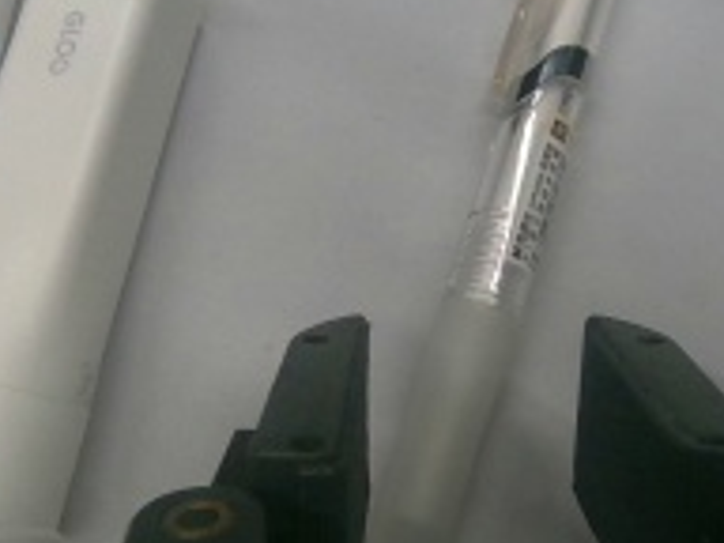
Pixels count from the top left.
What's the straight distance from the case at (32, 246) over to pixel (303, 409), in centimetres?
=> about 5.3 centimetres
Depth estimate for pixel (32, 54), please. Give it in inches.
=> about 4.7 inches
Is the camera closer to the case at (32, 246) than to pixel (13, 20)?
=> yes
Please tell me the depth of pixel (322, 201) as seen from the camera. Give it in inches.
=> about 5.1 inches
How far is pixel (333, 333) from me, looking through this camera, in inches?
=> about 3.7 inches
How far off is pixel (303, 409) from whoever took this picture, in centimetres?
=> about 7.6 centimetres
